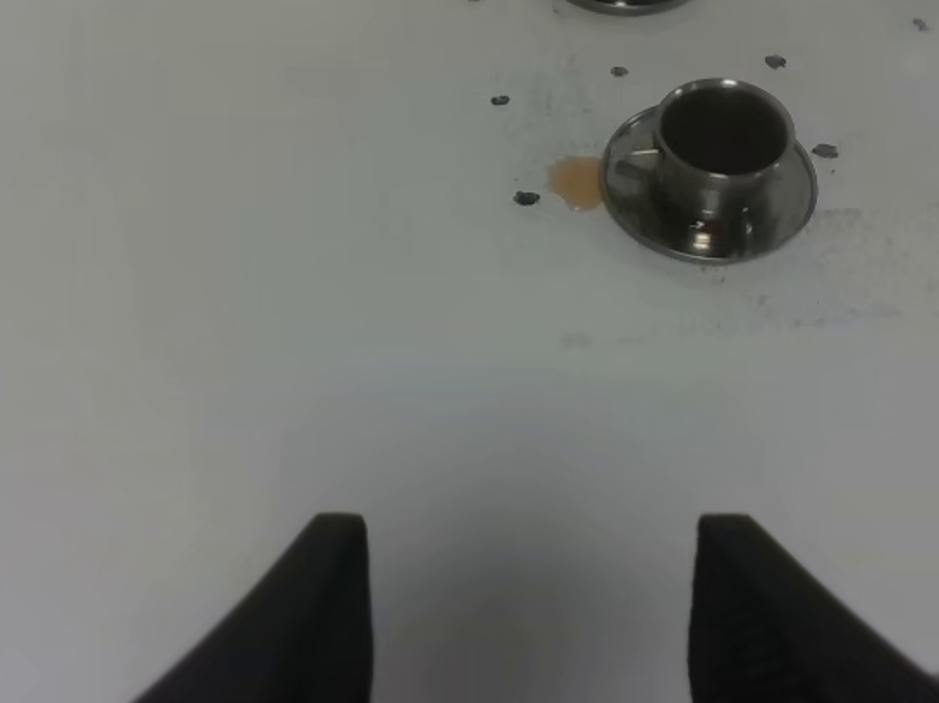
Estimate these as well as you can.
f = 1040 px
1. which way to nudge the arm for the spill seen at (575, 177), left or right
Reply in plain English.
Relative to the gripper, the spill seen at (575, 177) is on the right.
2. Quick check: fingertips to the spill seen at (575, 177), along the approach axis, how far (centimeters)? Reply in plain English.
Moving straight along its axis, the tool tip reaches the level of the spill seen at (575, 177) after 34.5 cm.
